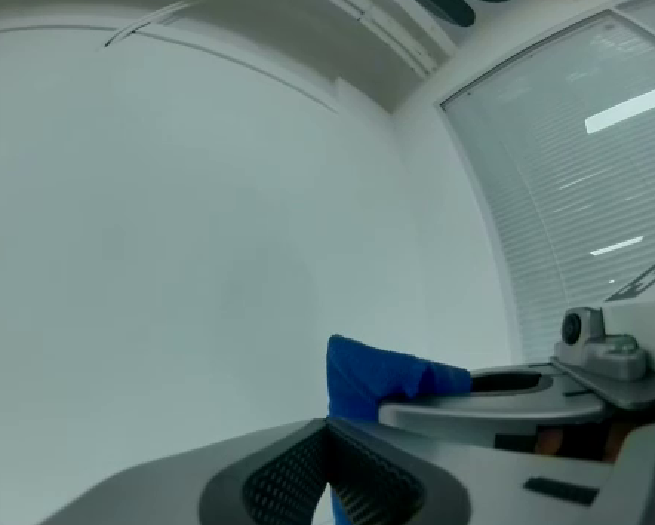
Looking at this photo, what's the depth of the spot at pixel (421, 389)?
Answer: 3.4 inches.
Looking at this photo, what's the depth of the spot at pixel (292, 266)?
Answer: 20.2 inches.
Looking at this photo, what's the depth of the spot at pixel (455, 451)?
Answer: 1.9 inches.
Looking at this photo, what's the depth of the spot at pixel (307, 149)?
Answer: 28.7 inches.
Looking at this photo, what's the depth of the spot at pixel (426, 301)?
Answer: 32.3 inches.
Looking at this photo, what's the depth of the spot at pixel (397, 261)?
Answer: 31.0 inches.
